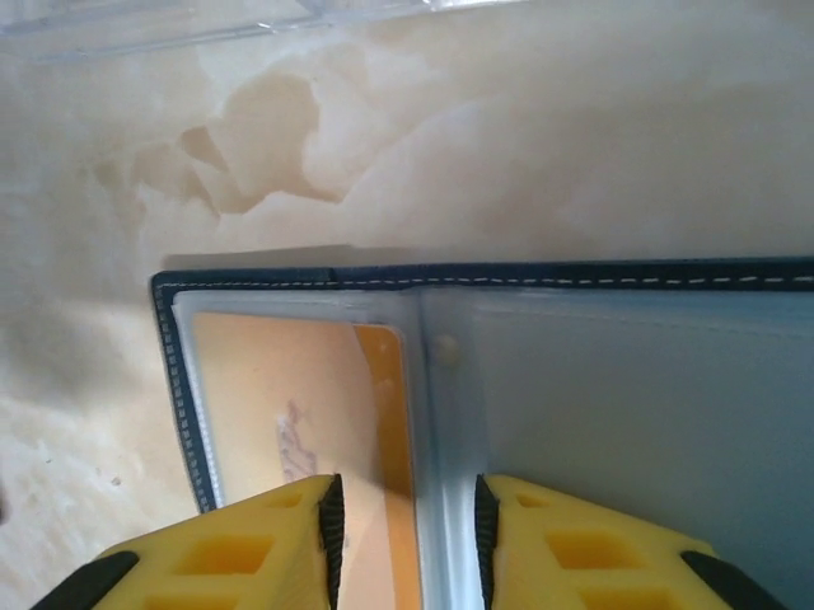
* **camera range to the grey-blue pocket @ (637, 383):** 7 centimeters
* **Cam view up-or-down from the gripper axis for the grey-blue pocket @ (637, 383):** up
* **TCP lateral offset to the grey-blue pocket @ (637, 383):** right by 3 centimeters
